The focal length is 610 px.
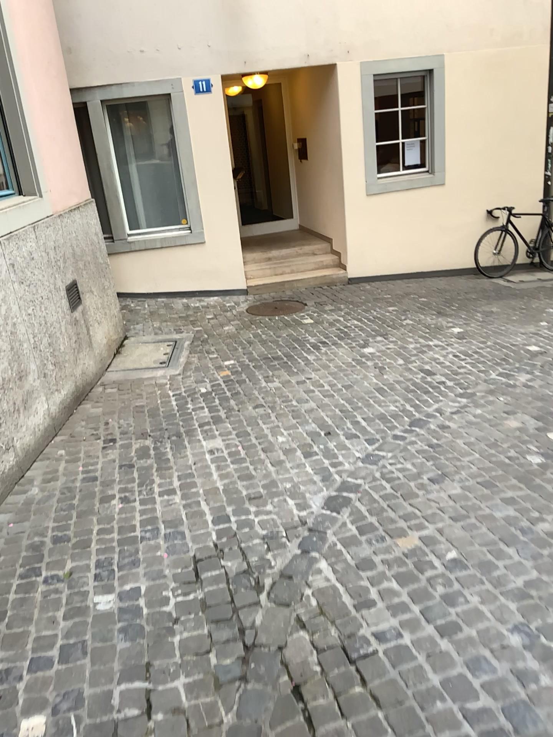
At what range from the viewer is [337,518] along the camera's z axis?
2.86 metres

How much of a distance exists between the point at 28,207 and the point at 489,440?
11.6 ft

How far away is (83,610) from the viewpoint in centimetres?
236

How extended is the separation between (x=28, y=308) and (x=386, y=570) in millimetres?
2803

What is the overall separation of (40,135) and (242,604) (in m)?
4.12

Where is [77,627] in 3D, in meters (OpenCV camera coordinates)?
(-0.73, 0.99, 2.27)

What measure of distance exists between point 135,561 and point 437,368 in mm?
2998

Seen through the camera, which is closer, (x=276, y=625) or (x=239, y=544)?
(x=276, y=625)

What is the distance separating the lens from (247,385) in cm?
461

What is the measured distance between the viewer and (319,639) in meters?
2.12

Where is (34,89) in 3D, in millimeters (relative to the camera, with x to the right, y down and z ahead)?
(-1897, -2139, 4836)

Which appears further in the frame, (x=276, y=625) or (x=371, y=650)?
(x=276, y=625)

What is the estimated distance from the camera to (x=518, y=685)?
1.83 m

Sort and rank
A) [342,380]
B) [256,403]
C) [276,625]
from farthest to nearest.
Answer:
[342,380], [256,403], [276,625]

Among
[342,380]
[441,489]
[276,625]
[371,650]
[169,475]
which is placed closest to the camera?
[371,650]

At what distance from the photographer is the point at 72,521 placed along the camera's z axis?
2.99 metres

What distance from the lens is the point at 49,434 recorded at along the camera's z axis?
398cm

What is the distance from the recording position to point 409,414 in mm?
3988

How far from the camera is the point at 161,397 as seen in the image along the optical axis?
4.55 meters

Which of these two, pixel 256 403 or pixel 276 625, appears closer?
pixel 276 625

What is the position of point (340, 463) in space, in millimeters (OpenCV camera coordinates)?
(357, 569, 3383)

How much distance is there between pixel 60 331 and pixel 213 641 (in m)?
2.99

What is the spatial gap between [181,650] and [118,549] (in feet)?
2.38
